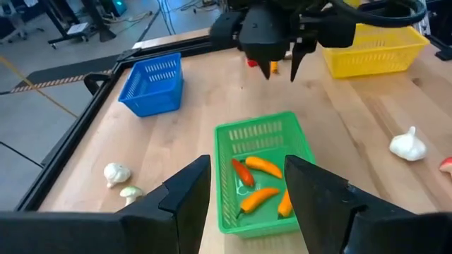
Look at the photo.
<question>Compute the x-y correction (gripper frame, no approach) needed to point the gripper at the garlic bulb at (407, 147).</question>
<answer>right by 209 millimetres, down by 60 millimetres</answer>
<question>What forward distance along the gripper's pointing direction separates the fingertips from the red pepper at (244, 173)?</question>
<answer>177 millimetres</answer>
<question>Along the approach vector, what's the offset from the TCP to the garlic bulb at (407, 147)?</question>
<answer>158 millimetres</answer>
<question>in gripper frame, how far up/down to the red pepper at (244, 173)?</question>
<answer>down by 108 millimetres</answer>
